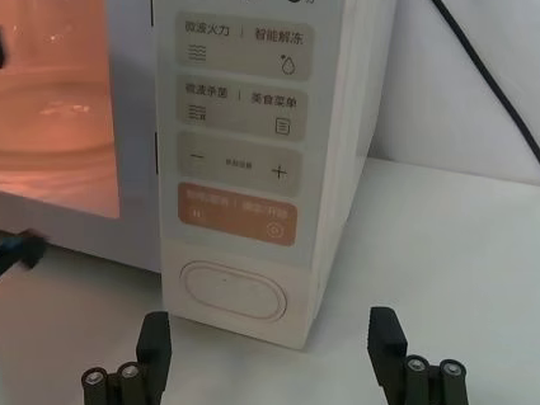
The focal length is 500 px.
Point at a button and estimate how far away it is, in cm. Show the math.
Location: (248, 295)
Endpoints: (180, 275), (284, 305)
Size in the image = √((284 - 180)² + (305 - 275)²) = 108 px
Actual size ≈ 5.7 cm
Depth = focal length × actual size / size in the image = 500 × 5.7 / 108 = 26.4 cm
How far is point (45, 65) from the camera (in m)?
0.566
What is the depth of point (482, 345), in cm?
28.8
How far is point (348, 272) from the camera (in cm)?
34.6
